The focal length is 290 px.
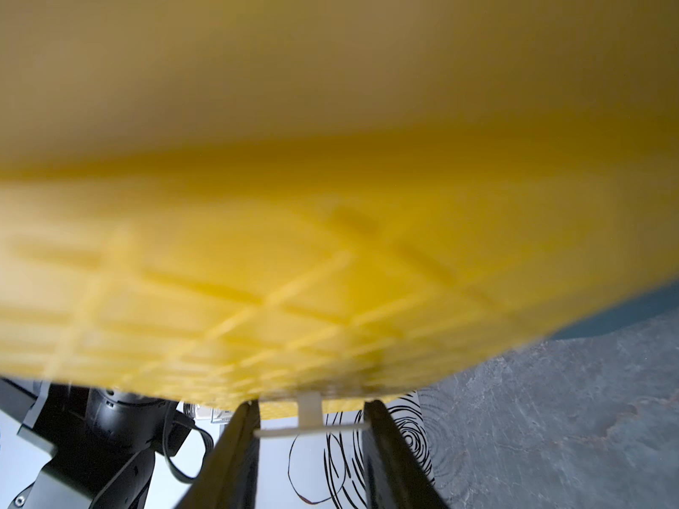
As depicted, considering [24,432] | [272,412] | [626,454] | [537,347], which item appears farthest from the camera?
[537,347]

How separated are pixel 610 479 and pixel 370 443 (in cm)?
23.1

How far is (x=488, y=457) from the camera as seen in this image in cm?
34.3

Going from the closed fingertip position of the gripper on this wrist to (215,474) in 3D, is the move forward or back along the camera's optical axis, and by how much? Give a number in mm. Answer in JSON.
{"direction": "back", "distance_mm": 34}

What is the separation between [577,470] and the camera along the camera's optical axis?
22.9 centimetres

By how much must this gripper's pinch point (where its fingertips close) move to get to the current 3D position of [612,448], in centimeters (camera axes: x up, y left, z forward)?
(-6.5, -18.2, 10.7)

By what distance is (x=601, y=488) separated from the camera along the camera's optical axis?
0.212 m

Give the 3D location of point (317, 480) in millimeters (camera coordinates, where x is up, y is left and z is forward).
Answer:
(-414, 45, 558)

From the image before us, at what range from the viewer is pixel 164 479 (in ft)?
1.750

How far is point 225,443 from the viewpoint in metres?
0.069

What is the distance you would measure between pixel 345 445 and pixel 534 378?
1.457ft

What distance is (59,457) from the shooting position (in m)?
0.157

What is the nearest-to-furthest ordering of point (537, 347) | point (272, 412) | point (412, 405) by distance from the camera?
point (272, 412) → point (537, 347) → point (412, 405)

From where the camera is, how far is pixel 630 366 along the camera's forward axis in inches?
7.34

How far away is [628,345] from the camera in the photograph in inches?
7.33

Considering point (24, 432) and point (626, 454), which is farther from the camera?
point (626, 454)

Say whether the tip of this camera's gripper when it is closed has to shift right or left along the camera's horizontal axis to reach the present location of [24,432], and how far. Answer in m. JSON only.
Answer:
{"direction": "left", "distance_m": 0.188}

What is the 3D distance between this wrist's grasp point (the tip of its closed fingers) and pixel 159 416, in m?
0.158

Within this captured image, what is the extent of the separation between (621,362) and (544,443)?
11.1 cm

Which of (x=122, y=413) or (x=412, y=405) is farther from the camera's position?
(x=412, y=405)

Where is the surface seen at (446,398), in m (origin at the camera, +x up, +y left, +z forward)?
(-0.199, -0.156, 0.441)

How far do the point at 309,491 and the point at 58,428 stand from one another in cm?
51.7

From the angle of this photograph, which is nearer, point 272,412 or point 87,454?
point 272,412

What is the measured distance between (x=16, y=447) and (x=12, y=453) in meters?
0.011

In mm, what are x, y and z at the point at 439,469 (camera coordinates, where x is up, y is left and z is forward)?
(-330, -161, 490)

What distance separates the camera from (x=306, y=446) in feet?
1.904
